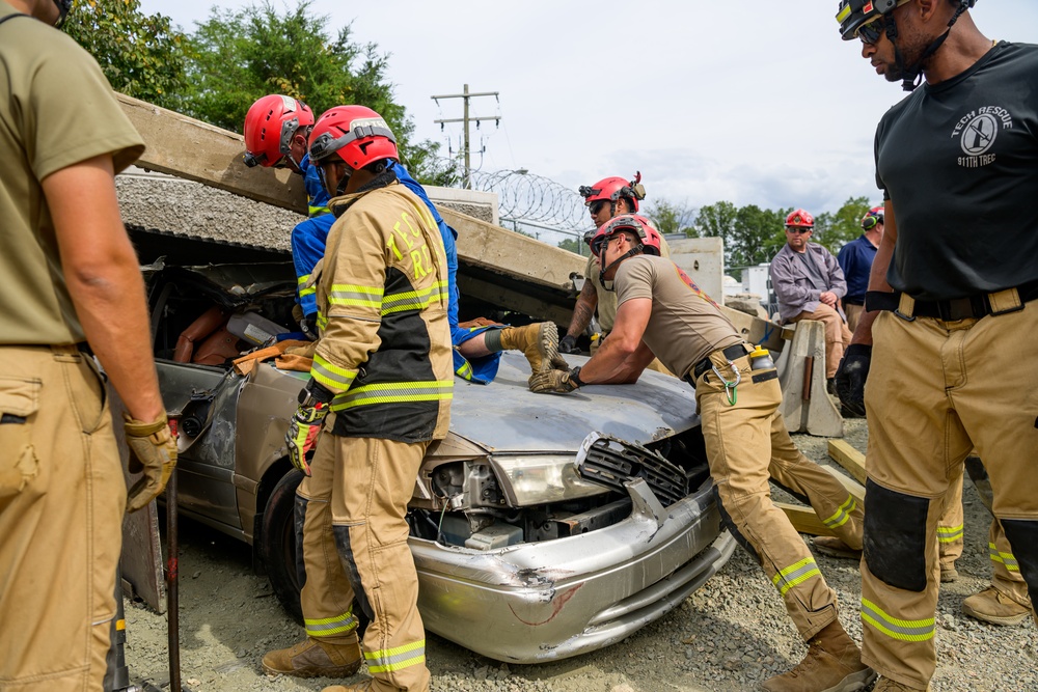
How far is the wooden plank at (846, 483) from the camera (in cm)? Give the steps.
Edge pixels: (822, 464), (862, 502)
Real size ≈ 30.1 cm
Apparent size = √((862 − 822)² + (502 − 464)²) = 55 px
Focal length ≈ 750 px
Depth = focal length × real size / apparent size = 750 × 30.1 / 55 = 410.5 cm
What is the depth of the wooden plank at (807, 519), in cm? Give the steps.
Edge pixels: (777, 504), (832, 533)
Real size ≈ 33.6 cm
Apparent size = √((832 − 777)² + (533 − 504)²) = 62 px
Depth = focal length × real size / apparent size = 750 × 33.6 / 62 = 406.5 cm
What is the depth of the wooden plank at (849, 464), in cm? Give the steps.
Edge pixels: (827, 441), (866, 477)
Real size ≈ 36.2 cm
Apparent size = √((866 − 827)² + (477 − 441)²) = 53 px
Depth = focal length × real size / apparent size = 750 × 36.2 / 53 = 512.3 cm
